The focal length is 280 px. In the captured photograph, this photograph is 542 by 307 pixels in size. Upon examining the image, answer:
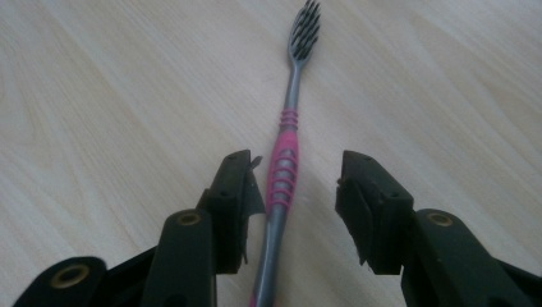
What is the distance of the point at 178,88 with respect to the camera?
0.471 feet

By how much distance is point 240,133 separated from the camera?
0.14 m

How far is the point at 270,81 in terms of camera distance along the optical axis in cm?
14.3

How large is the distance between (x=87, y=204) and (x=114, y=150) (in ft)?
0.09

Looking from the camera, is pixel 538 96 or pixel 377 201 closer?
pixel 377 201

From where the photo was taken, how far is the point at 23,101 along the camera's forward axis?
0.14 meters

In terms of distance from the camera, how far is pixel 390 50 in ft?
0.48

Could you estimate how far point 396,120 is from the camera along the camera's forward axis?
13.8cm

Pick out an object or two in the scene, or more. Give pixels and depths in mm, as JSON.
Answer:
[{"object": "toothbrush", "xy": [290, 136], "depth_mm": 130}]

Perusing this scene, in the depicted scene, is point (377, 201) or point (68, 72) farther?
point (68, 72)

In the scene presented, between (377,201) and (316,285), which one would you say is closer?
(377,201)

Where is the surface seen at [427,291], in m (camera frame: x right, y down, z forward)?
(0.036, 0.031, 0.062)

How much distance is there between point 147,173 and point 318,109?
0.09 meters

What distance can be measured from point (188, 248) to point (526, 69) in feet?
0.59

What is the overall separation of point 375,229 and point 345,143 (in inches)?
2.70

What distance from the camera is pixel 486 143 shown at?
0.442 ft

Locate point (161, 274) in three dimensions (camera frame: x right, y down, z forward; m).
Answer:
(-0.021, 0.023, 0.053)

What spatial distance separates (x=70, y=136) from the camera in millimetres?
140
